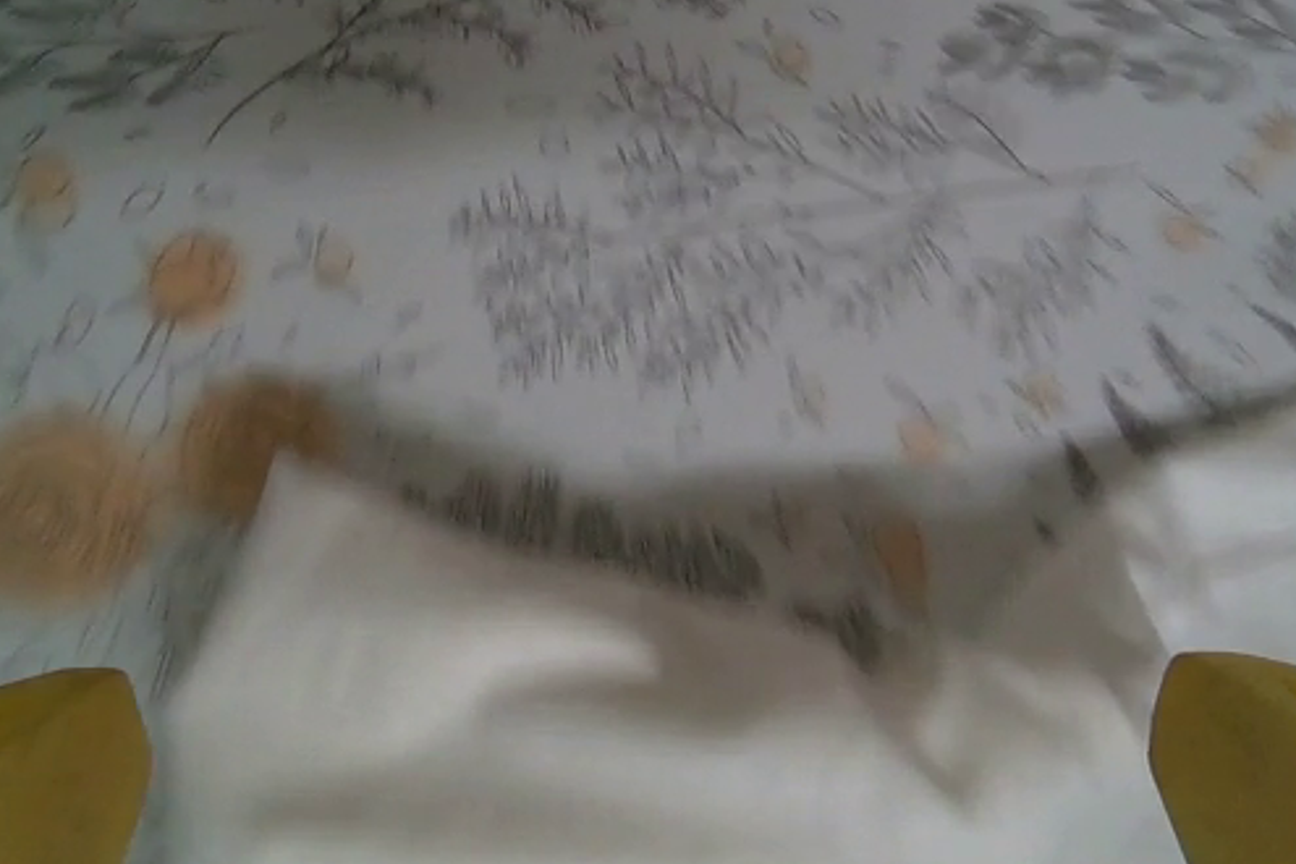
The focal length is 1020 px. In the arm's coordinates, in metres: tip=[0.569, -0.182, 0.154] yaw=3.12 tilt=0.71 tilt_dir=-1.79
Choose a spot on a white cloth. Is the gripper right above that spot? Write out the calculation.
White cloth: at (456, 750)
Going straight down, the gripper lands at: (555, 648)
Error right in the picture ≈ -0.019 m
Error up in the picture ≈ -0.017 m
Picture right, in the arm's axes = (cos(yaw), sin(yaw)) = (cos(3.12), sin(3.12)) = (-1.000, 0.022)
Picture up, in the arm's axes = (-sin(yaw), cos(yaw)) = (-0.022, -1.000)
Move = error right · picture right + error up · picture up = -0.019 · (-1.000, 0.022) + (-0.017) · (-0.022, -1.000) = (0.019, 0.017) m
Goal = tip + move = (0.569, -0.182) + (0.019, 0.017) = (0.588, -0.165) m
Distance to move = √(0.019² + 0.017²) = 0.025 m
Lined up (within 0.02 m)? 0.025 ≥ 0.02, so no
